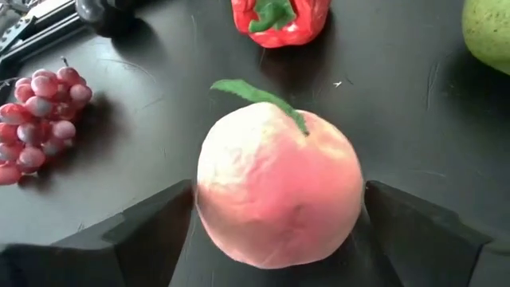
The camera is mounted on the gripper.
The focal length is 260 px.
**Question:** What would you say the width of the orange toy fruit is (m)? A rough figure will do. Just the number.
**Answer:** 0.07

